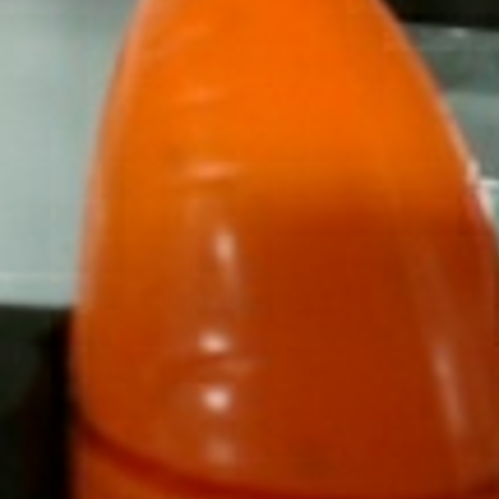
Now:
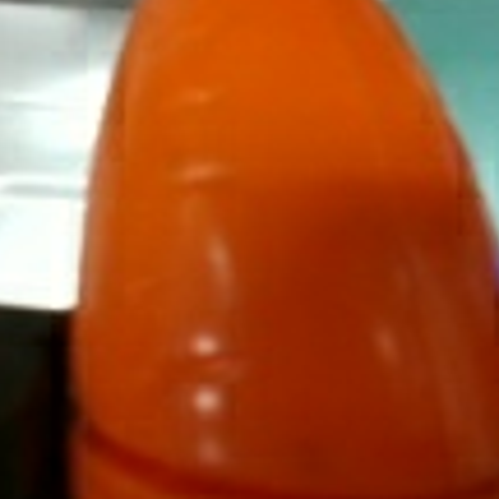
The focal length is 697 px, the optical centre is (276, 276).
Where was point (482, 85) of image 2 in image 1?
out of view
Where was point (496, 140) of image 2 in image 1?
out of view
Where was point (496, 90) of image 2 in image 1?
out of view
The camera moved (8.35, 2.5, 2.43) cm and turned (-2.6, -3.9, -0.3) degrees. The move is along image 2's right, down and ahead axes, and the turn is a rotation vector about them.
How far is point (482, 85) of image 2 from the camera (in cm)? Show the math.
Match in image 1: out of view, so can't triangulate
Depth by eye ≈ 17.3 cm
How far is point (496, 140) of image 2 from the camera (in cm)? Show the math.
Match in image 1: out of view, so can't triangulate
Depth by eye ≈ 18.1 cm
